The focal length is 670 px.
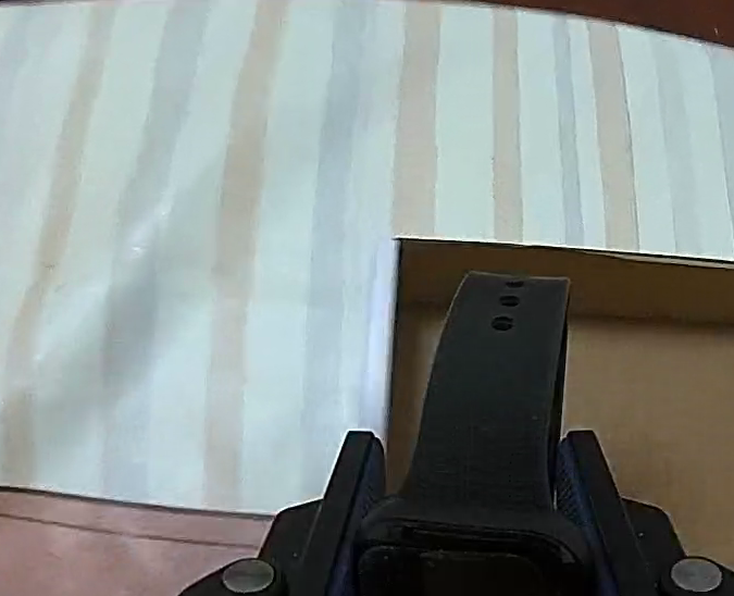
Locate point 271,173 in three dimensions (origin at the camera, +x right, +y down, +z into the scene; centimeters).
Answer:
(-3.7, -4.6, 24.7)

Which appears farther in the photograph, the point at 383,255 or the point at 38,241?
the point at 38,241

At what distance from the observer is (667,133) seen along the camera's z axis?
255 millimetres

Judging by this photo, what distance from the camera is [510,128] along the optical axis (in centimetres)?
25.4

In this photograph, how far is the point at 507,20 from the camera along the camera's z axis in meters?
0.266

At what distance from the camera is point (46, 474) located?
0.220 m

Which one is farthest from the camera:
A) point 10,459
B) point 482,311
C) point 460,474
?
point 10,459

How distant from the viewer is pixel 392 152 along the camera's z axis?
0.250 m

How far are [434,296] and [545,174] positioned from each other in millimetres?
75

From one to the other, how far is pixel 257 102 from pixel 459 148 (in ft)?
0.268

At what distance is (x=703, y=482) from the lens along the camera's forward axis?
0.222 meters

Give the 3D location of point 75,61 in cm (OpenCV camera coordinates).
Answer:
(-13.0, -10.0, 25.9)

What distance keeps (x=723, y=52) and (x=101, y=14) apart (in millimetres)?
289

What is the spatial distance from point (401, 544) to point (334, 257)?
0.164 metres

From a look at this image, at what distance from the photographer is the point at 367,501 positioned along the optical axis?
103mm

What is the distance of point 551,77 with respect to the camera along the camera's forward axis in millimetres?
260

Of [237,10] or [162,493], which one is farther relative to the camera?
[237,10]
